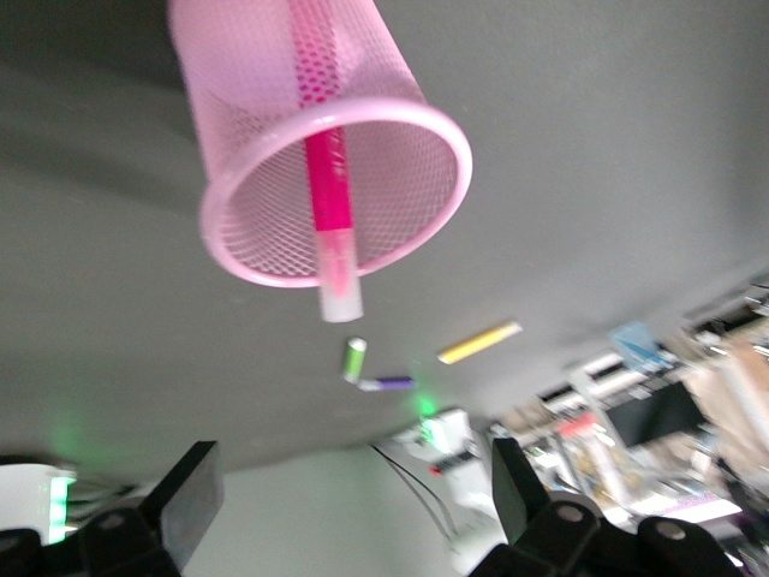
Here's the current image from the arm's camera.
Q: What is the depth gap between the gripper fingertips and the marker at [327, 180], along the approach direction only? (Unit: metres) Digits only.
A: 0.007
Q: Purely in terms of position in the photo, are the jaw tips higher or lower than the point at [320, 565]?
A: higher
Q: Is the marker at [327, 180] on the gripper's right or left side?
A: left
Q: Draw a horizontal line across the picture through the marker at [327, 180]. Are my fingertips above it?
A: no
